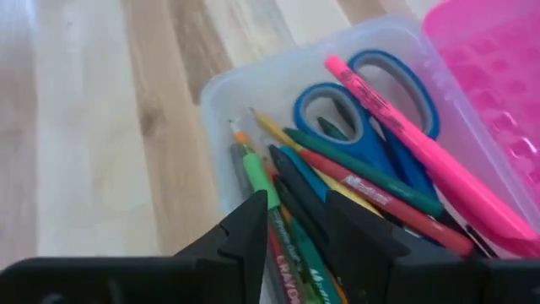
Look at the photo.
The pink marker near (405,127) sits 7.4 centimeters from the gripper's fingertips.
